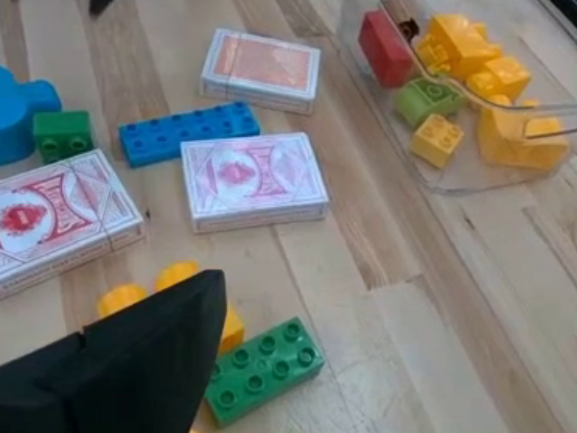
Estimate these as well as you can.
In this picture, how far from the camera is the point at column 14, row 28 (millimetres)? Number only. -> 435
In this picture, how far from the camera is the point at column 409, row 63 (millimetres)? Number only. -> 383
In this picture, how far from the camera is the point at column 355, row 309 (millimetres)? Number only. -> 329
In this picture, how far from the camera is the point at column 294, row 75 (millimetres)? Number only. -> 421
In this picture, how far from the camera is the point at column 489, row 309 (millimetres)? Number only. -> 339
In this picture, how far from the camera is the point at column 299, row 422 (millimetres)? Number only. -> 286
